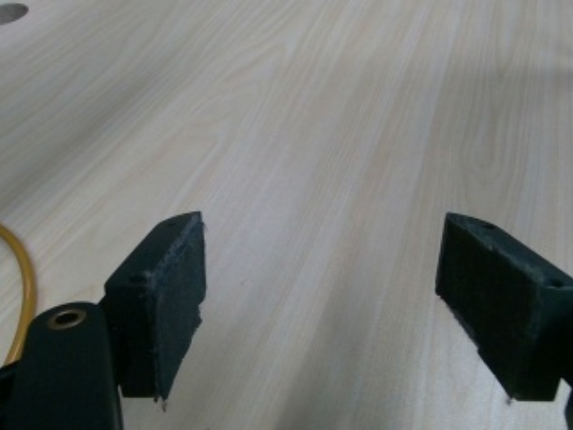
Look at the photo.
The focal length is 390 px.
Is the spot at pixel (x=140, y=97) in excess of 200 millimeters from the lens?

yes

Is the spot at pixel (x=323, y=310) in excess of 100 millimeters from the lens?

yes

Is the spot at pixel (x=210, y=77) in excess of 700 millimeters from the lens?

no

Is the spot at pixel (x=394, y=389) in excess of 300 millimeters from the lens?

no

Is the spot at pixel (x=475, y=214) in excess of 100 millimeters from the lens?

yes

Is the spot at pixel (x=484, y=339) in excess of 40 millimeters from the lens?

yes

